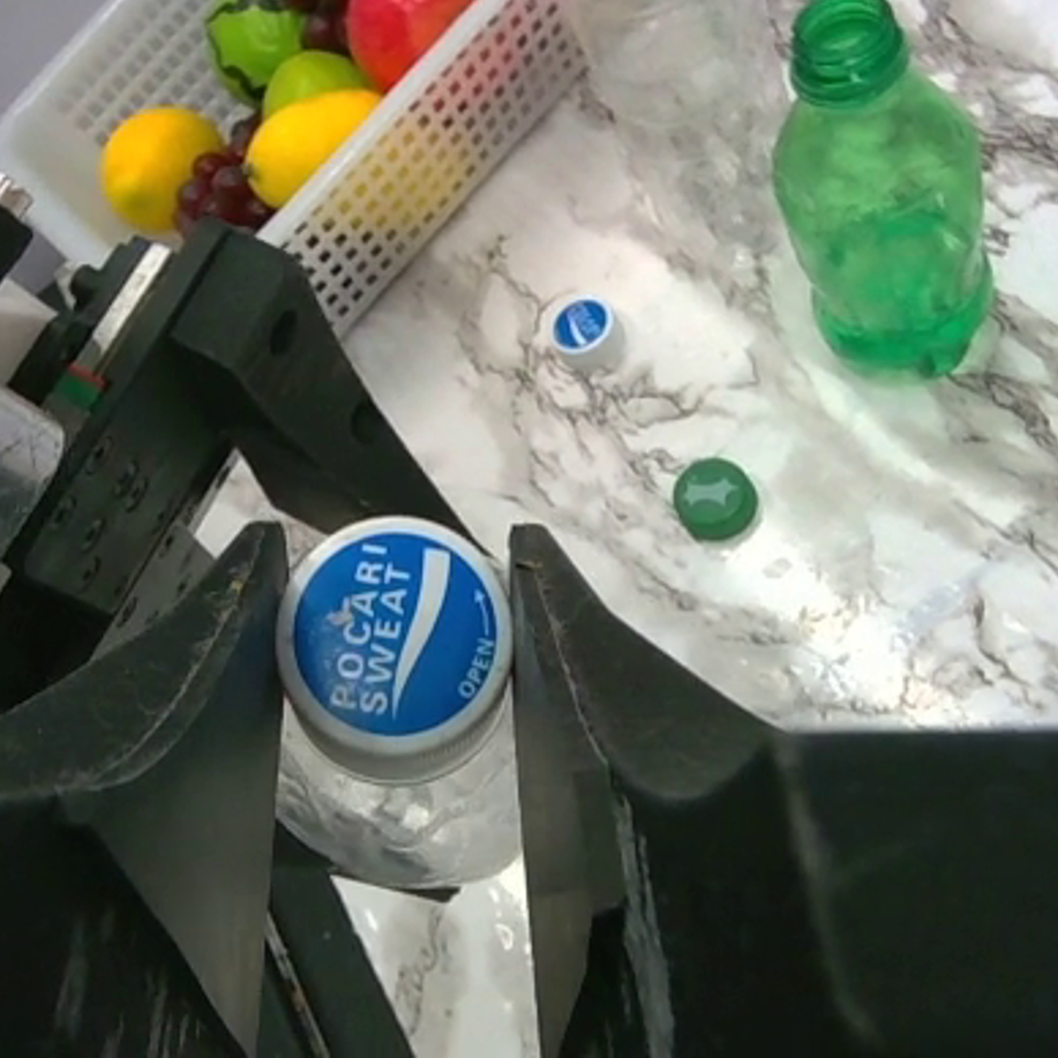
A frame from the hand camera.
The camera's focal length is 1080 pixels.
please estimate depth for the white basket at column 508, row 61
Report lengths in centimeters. It's about 49.6 cm away.
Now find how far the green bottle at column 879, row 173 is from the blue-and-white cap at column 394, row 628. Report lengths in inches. roughly 9.7 in
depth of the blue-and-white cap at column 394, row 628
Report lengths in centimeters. Depth: 12.4 cm.
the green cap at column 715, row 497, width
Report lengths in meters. Approximately 0.030 m.
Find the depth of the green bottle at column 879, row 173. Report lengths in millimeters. I'd say 309 mm.
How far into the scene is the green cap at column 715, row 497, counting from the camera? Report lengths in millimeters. Looks like 398 mm.
